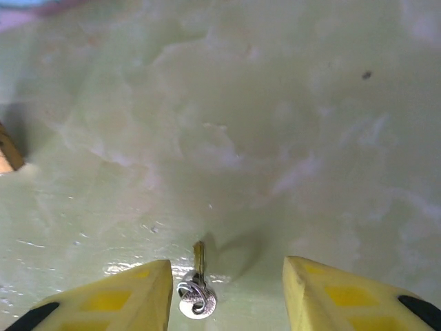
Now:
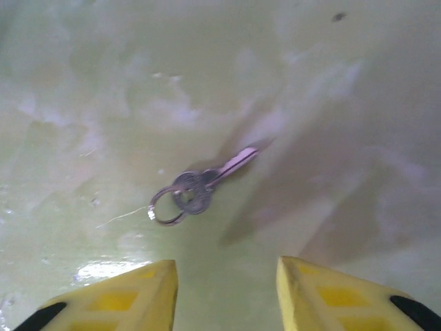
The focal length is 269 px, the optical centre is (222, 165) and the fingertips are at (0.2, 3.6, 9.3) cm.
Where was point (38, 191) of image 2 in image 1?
[108, 219]
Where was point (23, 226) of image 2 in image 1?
[95, 247]
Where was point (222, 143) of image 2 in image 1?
[262, 183]
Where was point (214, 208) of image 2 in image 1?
[257, 237]
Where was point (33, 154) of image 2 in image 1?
[103, 188]
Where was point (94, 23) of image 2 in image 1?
[153, 80]
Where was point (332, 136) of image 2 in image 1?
[359, 179]
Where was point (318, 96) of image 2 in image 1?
[347, 145]
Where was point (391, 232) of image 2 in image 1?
[412, 263]
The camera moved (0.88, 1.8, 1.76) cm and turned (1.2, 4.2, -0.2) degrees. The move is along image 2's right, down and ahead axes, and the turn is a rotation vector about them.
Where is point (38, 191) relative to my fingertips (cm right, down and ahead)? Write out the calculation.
Same point in image 1: (108, 219)
Lens distortion: small
Corrected for the turn = (108, 219) rotated by (-1.2, -4.2, 0.2) degrees = (83, 226)
Disparity in x = 83 − 38 = 45 px
Pixels from centre = 83 − 222 = -139 px
Depth = (focal length × move right − pixels from centre × move ahead) ÷ disparity = (269 × 0.88 − (-139) × 1.76) ÷ 45 = (236.72 − (-244.64)) ÷ 45 = 481.36 ÷ 45 = 10.7 cm
Right of the camera = (x − centre x) × depth ÷ focal length = (38 − 222) × 10.7 ÷ 269 = -7.3 cm
Down from the camera = (y − centre y) × depth ÷ focal length = (191 − 165) × 10.7 ÷ 269 = 1.0 cm
Offset = (right, down, depth) − fingertips = (-7.3, 1.0, 10.7) − (0.2, 3.6, 9.3) = (-7.5, -2.6, 1.4) cm
Between the fingers? no
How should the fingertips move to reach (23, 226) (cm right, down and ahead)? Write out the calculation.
Same point in image 1: (95, 247)
Lens distortion: small
Corrected for the turn = (95, 247) rotated by (-1.2, -4.2, 0.2) degrees = (69, 256)
Disparity in x = 69 − 23 = 46 px
Pixels from centre = 69 − 222 = -153 px
Depth = (focal length × move right − pixels from centre × move ahead) ÷ disparity = (269 × 0.88 − (-153) × 1.76) ÷ 46 = (236.72 − (-269.28)) ÷ 46 = 506 ÷ 46 = 11.0 cm
Right of the camera = (x − centre x) × depth ÷ focal length = (23 − 222) × 11.0 ÷ 269 = -8.1 cm
Down from the camera = (y − centre y) × depth ÷ focal length = (226 − 165) × 11.0 ÷ 269 = 2.5 cm
Offset = (right, down, depth) − fingertips = (-8.1, 2.5, 11.0) − (0.2, 3.6, 9.3) = (-8.3, -1.1, 1.7) cm
Between the fingers? no
